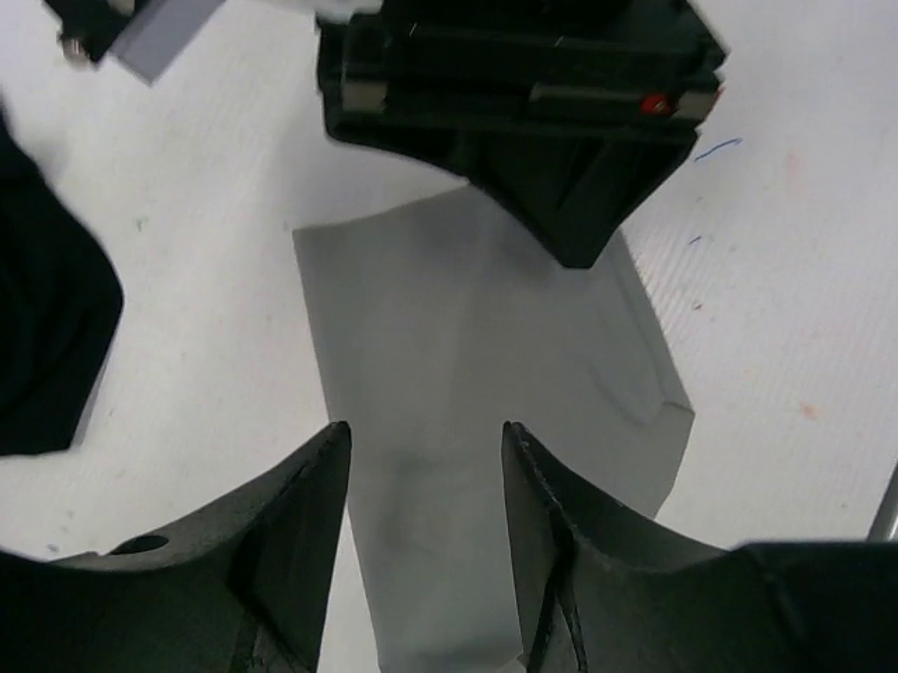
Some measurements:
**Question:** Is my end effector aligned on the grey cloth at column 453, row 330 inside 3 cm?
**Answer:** no

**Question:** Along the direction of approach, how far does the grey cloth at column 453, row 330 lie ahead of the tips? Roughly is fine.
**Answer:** About 0.09 m.

